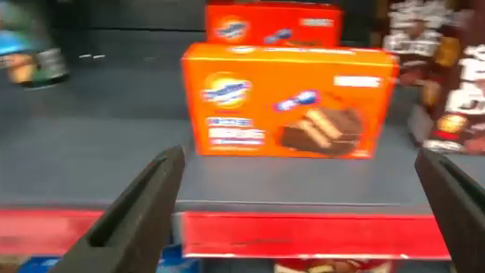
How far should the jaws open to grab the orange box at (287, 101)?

Measured across, the orange box at (287, 101) comes to 98 millimeters.

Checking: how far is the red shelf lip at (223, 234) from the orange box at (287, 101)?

The vector from the red shelf lip at (223, 234) to the orange box at (287, 101) has a length of 122 millimeters.

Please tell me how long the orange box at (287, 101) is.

The overall length of the orange box at (287, 101) works out to 171 millimeters.

